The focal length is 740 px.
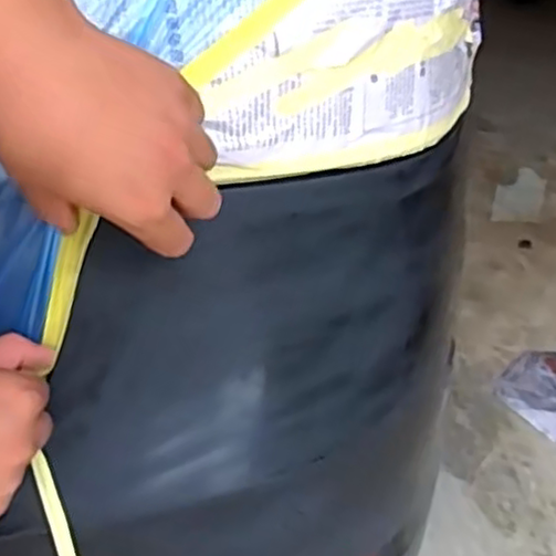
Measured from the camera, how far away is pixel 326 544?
0.560m

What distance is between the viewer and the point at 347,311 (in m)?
0.509

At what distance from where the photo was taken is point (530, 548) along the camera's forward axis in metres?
1.191

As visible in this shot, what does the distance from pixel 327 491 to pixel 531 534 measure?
0.842m

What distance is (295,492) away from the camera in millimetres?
510

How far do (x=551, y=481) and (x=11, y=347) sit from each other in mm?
1130

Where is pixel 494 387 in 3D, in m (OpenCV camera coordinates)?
(0.456, 0.230, 1.543)

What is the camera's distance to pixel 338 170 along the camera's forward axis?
1.588 feet

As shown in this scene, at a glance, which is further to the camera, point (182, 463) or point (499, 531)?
point (499, 531)

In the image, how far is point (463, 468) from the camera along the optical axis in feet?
4.462

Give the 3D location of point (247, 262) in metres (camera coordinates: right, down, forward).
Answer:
(-0.020, -0.010, 0.482)

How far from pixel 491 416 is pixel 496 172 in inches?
47.28

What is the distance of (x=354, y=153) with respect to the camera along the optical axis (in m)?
0.484

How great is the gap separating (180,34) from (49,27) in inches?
4.10

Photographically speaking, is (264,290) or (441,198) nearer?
(264,290)

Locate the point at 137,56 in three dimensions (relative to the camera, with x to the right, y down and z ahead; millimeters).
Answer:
(-69, -108, 370)

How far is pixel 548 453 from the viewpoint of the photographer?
136.8cm

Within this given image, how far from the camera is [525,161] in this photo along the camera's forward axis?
8.260 ft

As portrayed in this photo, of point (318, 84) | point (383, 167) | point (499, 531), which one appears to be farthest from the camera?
point (499, 531)

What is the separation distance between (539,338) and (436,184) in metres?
1.259

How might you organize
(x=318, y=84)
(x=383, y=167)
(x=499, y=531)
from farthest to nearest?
(x=499, y=531)
(x=383, y=167)
(x=318, y=84)

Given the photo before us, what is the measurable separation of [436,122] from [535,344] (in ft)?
4.143

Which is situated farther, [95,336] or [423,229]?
[423,229]
